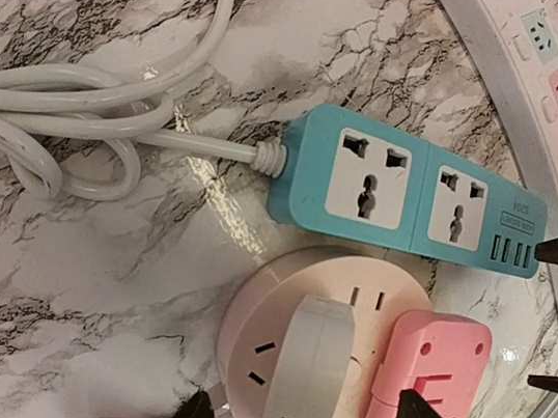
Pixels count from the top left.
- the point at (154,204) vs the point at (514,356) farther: The point at (514,356)
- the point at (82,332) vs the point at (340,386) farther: The point at (82,332)
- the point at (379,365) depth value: 136mm
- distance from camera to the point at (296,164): 126mm
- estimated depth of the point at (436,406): 128mm
